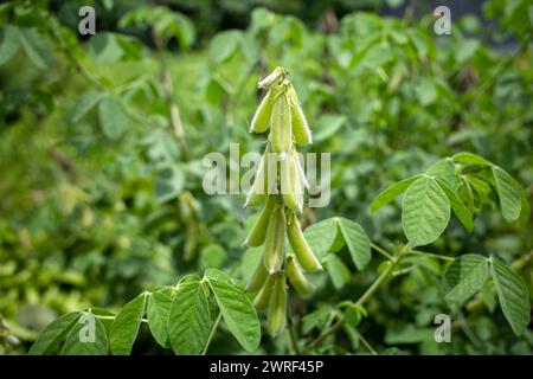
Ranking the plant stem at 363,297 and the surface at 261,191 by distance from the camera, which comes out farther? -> The more distant is the plant stem at 363,297.
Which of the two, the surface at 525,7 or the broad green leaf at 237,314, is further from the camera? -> The surface at 525,7 is further away.
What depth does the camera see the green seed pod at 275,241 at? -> The camera is 443 mm from the green seed pod at 275,241.
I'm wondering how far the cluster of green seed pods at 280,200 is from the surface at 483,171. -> Around 154 mm, point to point.
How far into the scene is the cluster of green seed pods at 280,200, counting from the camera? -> Somewhere near 445 mm.
